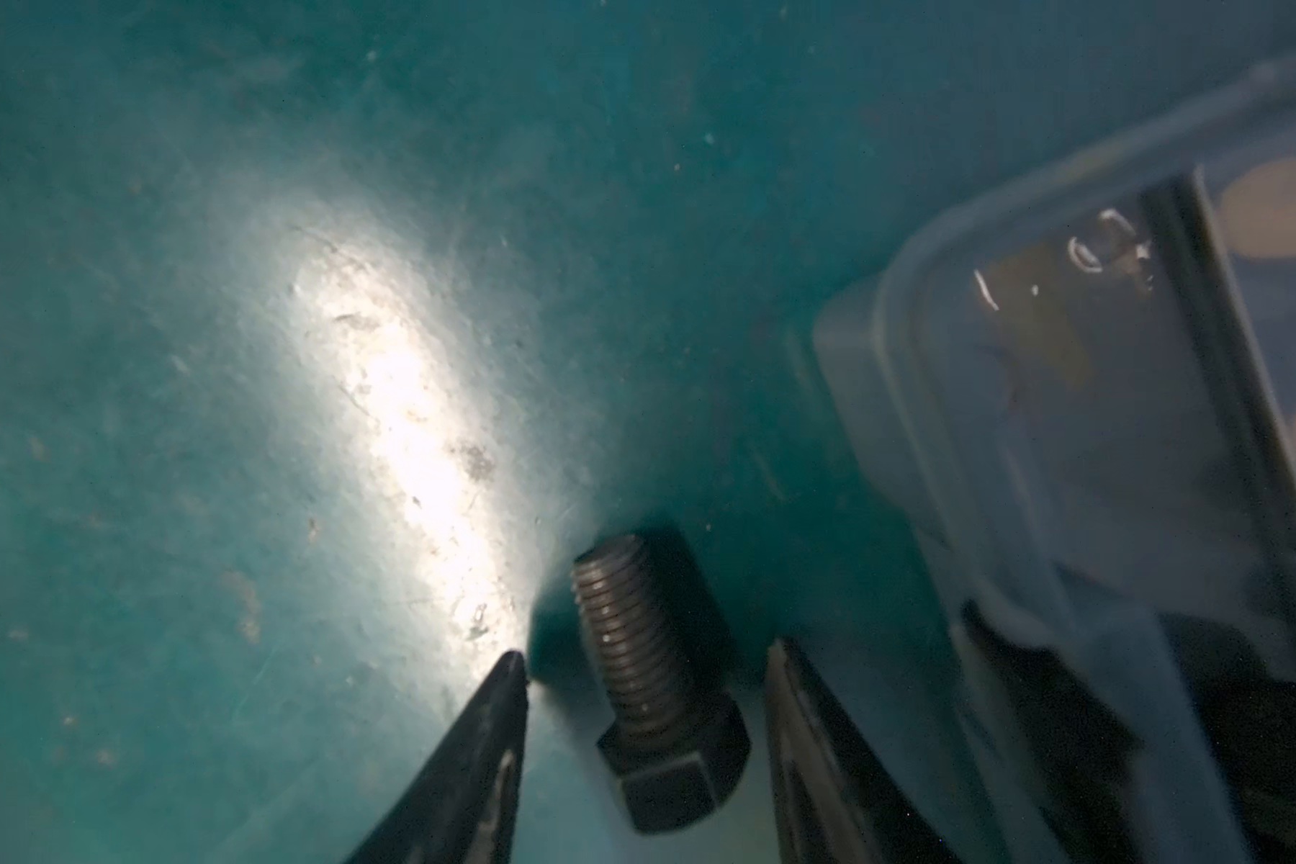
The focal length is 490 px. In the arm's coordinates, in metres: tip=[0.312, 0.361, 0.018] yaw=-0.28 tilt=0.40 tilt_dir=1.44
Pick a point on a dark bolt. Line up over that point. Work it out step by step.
Dark bolt: pixel (673, 745)
Spot straight below the gripper: (649, 699)
Gap right in the image: about 0.004 m
Gap up in the image: about 0.000 m
Image right, in the arm's axes = (cos(yaw), sin(yaw)) = (cos(-0.28), sin(-0.28)) = (0.961, -0.276)
Image up, in the arm's axes = (-sin(yaw), cos(yaw)) = (0.276, 0.961)
Move = gap right * image right + gap up * image up = 0.004 * (0.961, -0.276) + 0.000 * (0.276, 0.961) = (0.004, -0.001) m
Target = tip + move = (0.312, 0.361) + (0.004, -0.001) = (0.316, 0.360) m
Length of the move = sqrt(0.004^2 + (-0.001)^2) = 0.004 m
Already lined up (within 0.02 m)? 0.004 < 0.02, so yes
